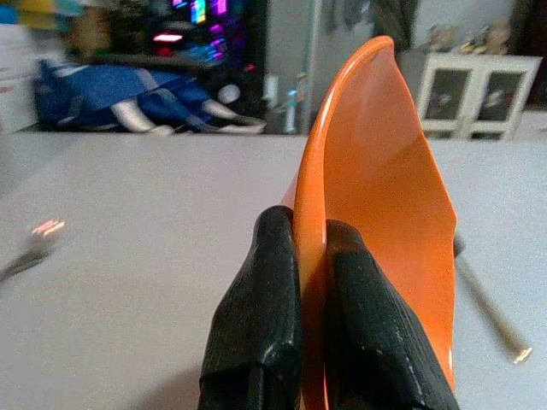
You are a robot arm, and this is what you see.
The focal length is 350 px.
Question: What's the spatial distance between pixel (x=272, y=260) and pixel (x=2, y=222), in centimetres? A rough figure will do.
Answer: 43 centimetres

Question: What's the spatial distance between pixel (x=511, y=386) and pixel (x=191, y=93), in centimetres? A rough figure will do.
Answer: 85 centimetres

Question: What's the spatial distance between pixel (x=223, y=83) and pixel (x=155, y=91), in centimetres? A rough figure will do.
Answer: 23 centimetres

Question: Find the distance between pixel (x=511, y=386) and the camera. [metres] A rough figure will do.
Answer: 0.24 metres

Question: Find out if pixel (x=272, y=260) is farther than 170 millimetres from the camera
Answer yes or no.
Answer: no

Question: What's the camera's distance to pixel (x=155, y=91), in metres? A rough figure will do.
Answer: 0.83 metres

